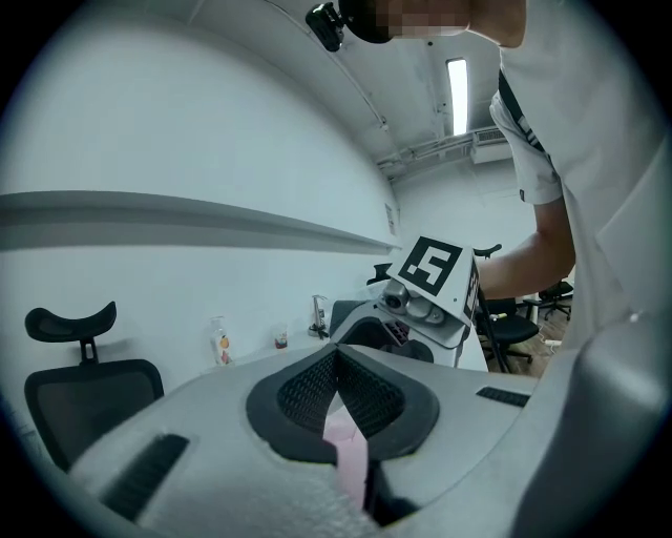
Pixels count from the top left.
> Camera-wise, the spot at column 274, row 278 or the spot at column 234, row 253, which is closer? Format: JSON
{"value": "spot at column 234, row 253"}
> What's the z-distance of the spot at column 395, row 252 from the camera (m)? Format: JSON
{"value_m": 2.92}
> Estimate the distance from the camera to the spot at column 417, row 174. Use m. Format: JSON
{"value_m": 2.87}
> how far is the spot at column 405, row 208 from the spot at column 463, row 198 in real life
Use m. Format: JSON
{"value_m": 1.17}
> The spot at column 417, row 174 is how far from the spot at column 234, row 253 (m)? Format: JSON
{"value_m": 3.63}
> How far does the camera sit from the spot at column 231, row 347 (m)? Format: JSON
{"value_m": 0.67}
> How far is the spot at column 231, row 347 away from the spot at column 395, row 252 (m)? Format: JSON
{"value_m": 2.89}
